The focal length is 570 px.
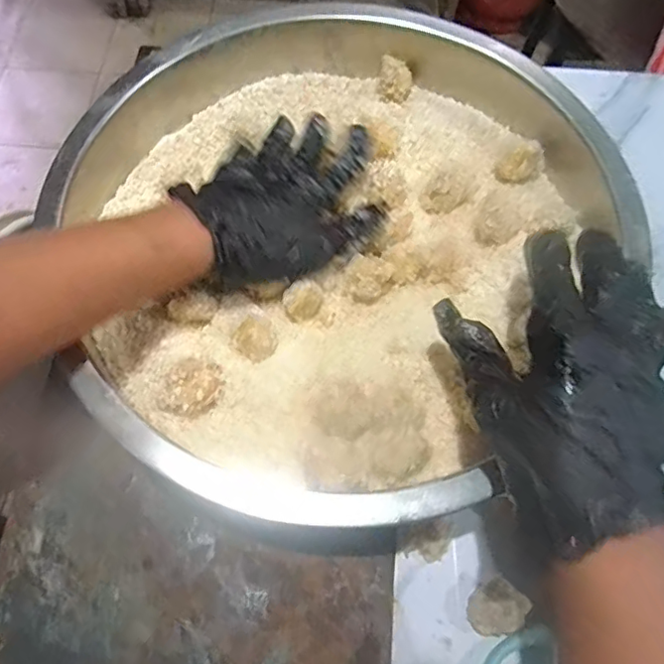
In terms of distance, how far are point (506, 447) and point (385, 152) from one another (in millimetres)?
262

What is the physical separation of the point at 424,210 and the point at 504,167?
6.4 centimetres

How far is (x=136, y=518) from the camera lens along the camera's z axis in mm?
358

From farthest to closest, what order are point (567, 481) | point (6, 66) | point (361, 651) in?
point (6, 66) > point (361, 651) > point (567, 481)

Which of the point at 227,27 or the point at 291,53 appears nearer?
the point at 227,27

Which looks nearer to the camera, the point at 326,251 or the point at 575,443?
the point at 575,443

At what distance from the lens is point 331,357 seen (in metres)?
0.364

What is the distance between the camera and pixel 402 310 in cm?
38.5

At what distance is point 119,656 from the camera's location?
0.324 metres

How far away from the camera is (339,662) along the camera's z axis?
1.093 ft

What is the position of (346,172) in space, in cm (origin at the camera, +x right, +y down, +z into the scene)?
(1.0, -11.2, 40.6)

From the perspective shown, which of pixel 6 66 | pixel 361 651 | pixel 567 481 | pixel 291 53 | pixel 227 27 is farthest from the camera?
pixel 6 66

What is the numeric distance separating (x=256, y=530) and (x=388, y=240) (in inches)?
8.24

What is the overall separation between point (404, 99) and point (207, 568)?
14.94 inches

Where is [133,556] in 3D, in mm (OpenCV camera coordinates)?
(-125, 141, 350)

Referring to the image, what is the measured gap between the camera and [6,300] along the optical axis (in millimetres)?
258

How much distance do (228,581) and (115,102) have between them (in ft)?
1.088

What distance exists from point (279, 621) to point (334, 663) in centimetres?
3.9

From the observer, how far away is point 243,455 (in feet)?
1.104

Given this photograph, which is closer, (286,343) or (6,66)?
(286,343)

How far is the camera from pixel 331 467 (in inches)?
12.55

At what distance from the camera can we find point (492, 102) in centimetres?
45.6

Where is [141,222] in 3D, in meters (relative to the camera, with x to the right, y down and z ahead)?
(-0.105, -0.060, 0.309)
